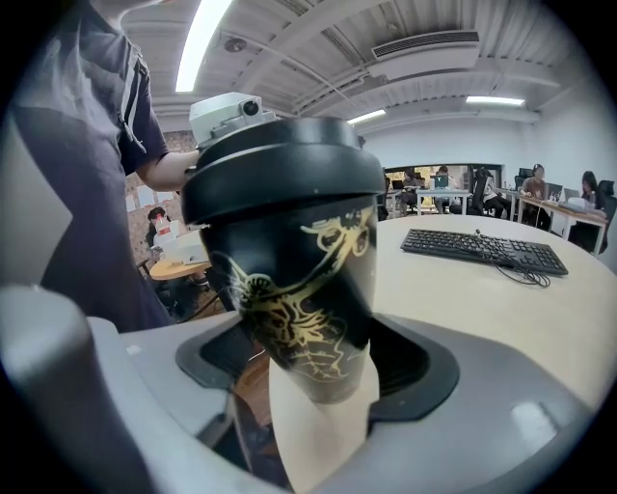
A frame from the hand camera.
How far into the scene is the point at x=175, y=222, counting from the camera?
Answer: I'd say 152.5 cm.
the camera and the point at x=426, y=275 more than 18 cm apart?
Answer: yes
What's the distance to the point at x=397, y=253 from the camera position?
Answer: Depth: 34.0 cm.
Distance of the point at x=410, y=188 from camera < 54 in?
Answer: no
